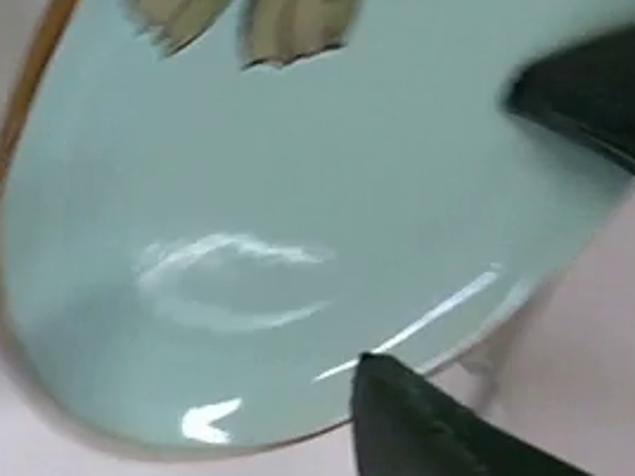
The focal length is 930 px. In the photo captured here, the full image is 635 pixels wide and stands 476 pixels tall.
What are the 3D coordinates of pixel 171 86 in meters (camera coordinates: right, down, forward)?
(-0.026, -0.027, 0.167)

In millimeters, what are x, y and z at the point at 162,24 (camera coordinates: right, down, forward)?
(-26, -36, 156)

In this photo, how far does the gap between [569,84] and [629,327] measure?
2.078 feet

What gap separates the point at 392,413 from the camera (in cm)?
12.5

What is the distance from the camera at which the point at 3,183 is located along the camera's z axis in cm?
14.9

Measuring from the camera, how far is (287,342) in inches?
9.18

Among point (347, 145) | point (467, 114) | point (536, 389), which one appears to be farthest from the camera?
point (536, 389)

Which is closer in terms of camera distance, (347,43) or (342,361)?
(347,43)

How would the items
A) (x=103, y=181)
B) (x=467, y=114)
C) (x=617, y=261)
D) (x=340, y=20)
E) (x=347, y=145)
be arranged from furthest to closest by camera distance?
(x=617, y=261) → (x=467, y=114) → (x=347, y=145) → (x=340, y=20) → (x=103, y=181)

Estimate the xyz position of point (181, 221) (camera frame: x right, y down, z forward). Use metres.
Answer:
(-0.028, -0.003, 0.191)

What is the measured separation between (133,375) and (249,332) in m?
0.031

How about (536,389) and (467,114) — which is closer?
(467,114)

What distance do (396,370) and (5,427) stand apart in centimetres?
23.0

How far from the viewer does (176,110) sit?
0.564ft

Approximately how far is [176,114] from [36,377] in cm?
6.0

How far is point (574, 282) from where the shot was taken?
0.839 meters

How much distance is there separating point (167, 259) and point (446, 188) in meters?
0.082

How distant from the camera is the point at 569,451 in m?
0.895

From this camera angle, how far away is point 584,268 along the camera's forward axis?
83.2cm

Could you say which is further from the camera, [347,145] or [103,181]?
[347,145]

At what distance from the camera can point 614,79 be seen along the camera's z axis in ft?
0.813

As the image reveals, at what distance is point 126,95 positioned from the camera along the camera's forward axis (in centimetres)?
16.0

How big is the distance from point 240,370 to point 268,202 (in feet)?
0.153
